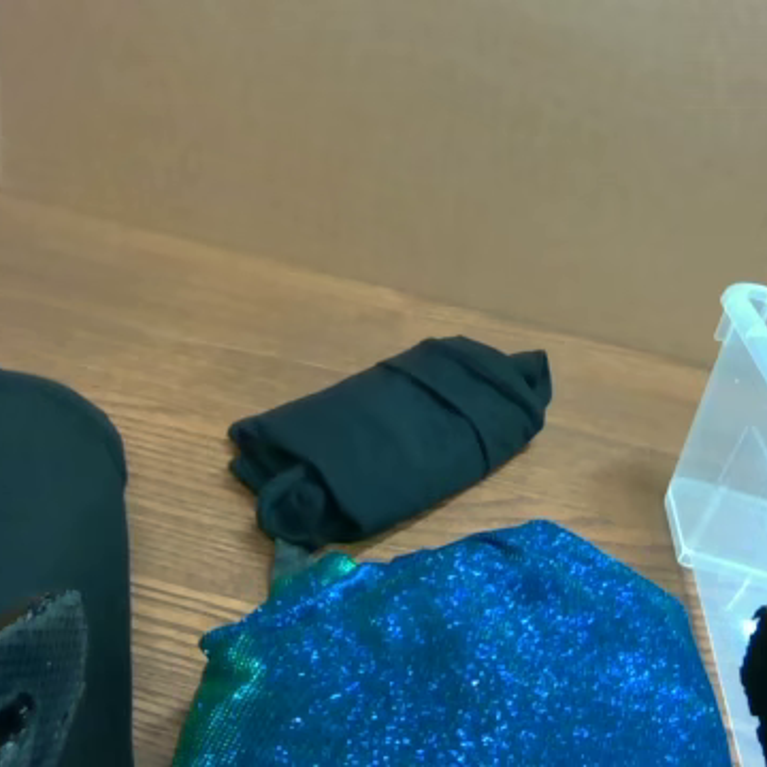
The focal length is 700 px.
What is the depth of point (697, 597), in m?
0.365
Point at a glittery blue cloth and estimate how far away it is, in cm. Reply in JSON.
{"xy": [493, 650], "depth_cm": 21.7}
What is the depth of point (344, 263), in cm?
62.0
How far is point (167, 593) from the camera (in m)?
0.292
